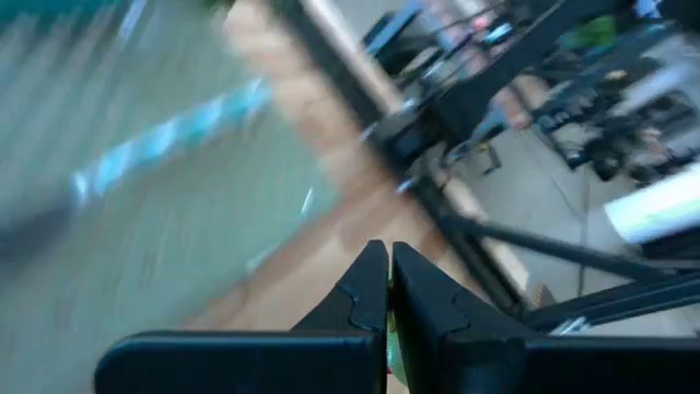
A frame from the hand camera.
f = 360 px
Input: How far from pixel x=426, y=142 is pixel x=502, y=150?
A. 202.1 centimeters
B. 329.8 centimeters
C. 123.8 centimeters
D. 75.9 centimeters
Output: B
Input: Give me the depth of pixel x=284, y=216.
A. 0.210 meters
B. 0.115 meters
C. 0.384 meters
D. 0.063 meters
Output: A
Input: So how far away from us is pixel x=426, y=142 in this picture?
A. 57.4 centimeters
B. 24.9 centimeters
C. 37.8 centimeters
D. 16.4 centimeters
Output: A
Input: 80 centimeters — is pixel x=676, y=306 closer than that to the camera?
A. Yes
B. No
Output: A
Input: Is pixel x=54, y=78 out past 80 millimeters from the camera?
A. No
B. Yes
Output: B
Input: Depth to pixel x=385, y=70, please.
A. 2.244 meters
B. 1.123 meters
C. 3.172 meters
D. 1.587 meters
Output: A
